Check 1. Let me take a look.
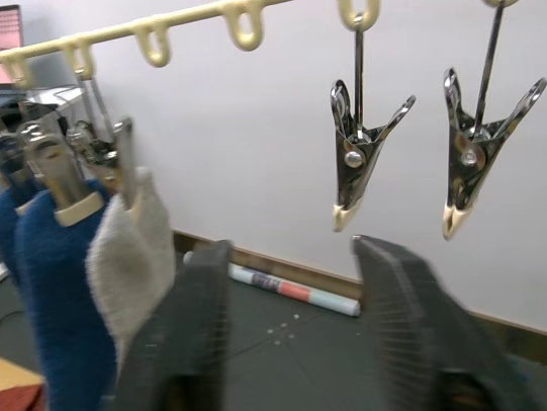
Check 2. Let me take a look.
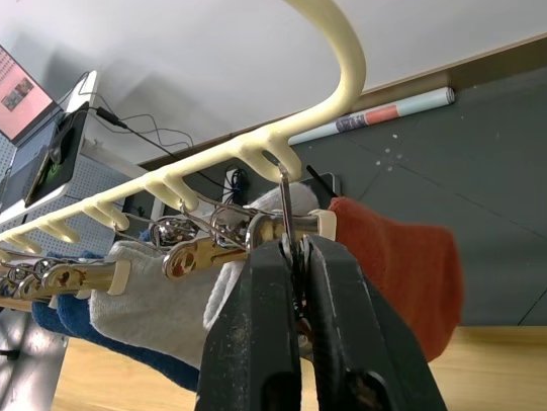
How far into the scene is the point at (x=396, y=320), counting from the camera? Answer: about 69 mm
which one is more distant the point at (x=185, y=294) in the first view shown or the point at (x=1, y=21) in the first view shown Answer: the point at (x=1, y=21) in the first view shown
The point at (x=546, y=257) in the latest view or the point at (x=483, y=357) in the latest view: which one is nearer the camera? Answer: the point at (x=483, y=357) in the latest view
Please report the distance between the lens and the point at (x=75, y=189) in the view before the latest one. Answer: about 183 mm
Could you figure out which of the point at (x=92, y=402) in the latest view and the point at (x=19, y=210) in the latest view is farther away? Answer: the point at (x=19, y=210) in the latest view
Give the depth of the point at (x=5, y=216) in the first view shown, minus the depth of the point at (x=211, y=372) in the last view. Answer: 137 mm
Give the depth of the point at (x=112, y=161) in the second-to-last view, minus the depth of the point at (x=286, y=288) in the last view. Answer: 110 mm
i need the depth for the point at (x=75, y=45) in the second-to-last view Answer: about 164 mm
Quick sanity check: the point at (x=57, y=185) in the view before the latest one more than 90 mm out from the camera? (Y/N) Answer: Y
